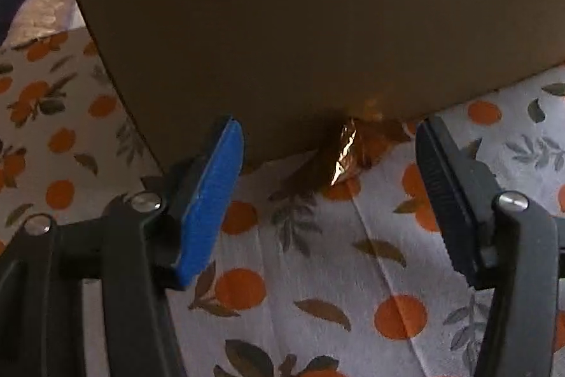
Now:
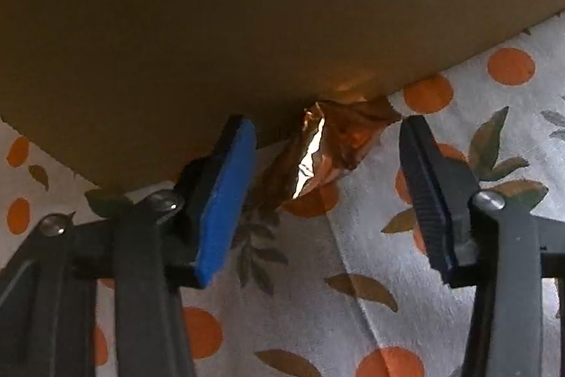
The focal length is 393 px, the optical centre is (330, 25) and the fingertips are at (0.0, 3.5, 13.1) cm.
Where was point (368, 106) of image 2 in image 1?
[386, 128]
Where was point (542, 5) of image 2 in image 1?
[511, 72]
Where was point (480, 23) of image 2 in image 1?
[465, 81]
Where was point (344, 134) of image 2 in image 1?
[366, 145]
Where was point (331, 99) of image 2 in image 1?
[362, 118]
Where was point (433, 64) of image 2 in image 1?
[430, 106]
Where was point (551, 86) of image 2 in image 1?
[513, 127]
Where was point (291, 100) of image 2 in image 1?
[328, 119]
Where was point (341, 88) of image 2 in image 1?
[367, 113]
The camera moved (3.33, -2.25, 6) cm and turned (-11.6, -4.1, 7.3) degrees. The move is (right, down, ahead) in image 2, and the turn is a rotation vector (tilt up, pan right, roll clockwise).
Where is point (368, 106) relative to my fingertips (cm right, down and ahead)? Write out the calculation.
Same point in image 1: (386, 128)
Lens distortion: small
Corrected for the turn = (386, 128) rotated by (11.6, 4.1, -7.3) degrees = (420, 38)
Disparity in y = 38 - 106 = -68 px
Pixels from centre = 38 - 25 = 13 px
Depth = (focal length * move down - pixels from centre * move ahead) / disparity = (393 * (-2.25) - 13 * 6) / (-68) = (-884.25 - 78) / (-68) = -962.25 / (-68) = 14.2 cm
Right of the camera = (x - centre x) * depth / focal length = (368 - 330) * 14.2 / 393 = 1.4 cm
Down from the camera = (y - centre y) * depth / focal length = (106 - 25) * 14.2 / 393 = 2.9 cm
Offset = (right, down, depth) - fingertips = (1.4, 2.9, 14.2) - (0.0, 3.5, 13.1) = (1.4, -0.6, 1.1) cm
Between the fingers? maybe
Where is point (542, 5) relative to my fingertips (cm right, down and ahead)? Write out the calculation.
Same point in image 1: (511, 72)
Lens distortion: too large to triangulate
Estimated depth ≈ 15.9 cm
Right of the camera ≈ 9.6 cm
Down from the camera ≈ -0.9 cm
Offset = (right, down, depth) - fingertips = (9.6, -0.9, 15.9) - (0.0, 3.5, 13.1) = (9.6, -4.4, 2.8) cm
Between the fingers? no
